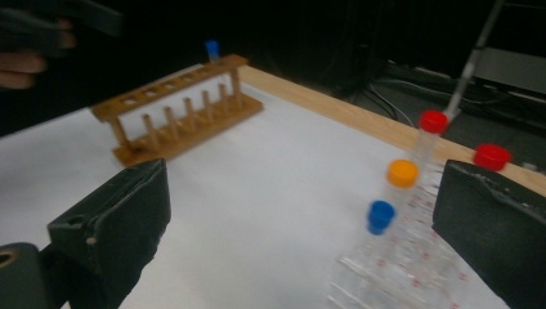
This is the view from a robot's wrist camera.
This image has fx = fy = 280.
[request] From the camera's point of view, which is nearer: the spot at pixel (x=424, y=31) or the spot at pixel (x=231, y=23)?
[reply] The spot at pixel (x=231, y=23).
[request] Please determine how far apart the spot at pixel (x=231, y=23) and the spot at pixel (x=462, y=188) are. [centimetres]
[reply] 143.2 centimeters.
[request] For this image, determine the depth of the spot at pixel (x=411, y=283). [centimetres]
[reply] 19.0 centimeters.
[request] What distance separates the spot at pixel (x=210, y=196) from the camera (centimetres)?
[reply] 34.7 centimeters.
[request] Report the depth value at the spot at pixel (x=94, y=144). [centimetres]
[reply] 43.2 centimeters.
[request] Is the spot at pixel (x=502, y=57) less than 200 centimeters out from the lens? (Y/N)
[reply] Y.
